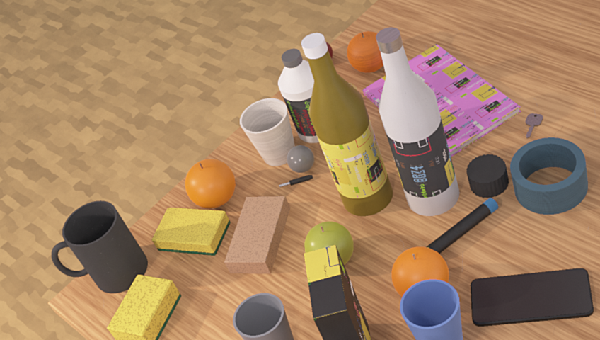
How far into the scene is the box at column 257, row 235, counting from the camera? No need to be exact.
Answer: 1.4 metres
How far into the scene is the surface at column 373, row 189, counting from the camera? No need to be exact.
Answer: 1.4 metres
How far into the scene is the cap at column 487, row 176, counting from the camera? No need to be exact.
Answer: 1.3 metres
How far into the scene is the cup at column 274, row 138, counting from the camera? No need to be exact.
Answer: 1.5 metres
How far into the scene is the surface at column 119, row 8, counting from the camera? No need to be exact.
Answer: 3.3 metres
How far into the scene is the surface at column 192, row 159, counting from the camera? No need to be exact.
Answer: 2.6 metres
